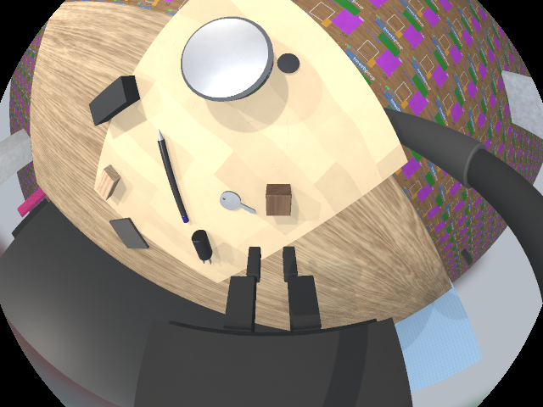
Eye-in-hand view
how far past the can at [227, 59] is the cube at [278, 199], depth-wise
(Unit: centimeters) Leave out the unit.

8

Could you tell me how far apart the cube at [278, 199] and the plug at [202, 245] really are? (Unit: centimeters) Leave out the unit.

14

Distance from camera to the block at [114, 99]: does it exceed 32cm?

Nope

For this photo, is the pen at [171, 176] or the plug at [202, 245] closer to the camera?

pen

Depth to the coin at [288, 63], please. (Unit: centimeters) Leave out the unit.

14

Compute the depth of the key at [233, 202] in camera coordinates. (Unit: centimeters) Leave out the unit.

23

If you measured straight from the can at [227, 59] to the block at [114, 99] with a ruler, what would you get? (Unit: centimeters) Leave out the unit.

15

